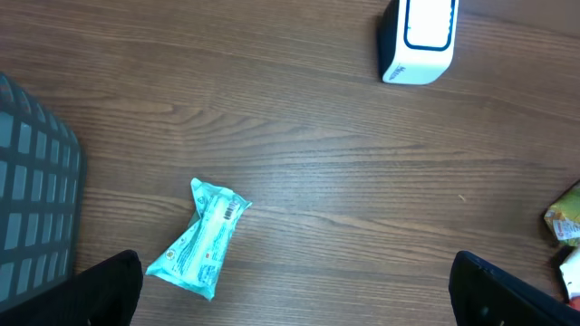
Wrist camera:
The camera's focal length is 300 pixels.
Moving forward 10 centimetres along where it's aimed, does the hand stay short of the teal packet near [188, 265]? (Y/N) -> Y
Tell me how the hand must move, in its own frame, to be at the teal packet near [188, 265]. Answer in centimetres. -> left 11.8 centimetres / down 18.0 centimetres / forward 17.9 centimetres
